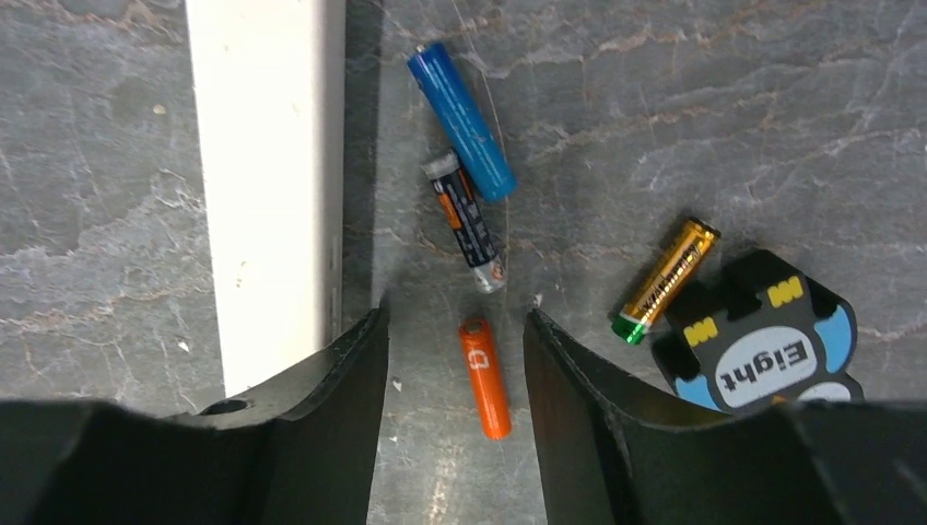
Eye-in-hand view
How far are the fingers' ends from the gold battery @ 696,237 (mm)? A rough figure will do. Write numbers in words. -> Seventy-five millimetres.
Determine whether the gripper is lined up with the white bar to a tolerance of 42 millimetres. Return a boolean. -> False
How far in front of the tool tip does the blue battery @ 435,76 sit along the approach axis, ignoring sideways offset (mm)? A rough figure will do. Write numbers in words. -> Twenty-eight millimetres.
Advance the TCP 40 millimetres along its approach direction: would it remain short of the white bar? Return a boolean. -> False
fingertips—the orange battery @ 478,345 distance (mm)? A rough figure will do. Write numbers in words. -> Eleven millimetres.
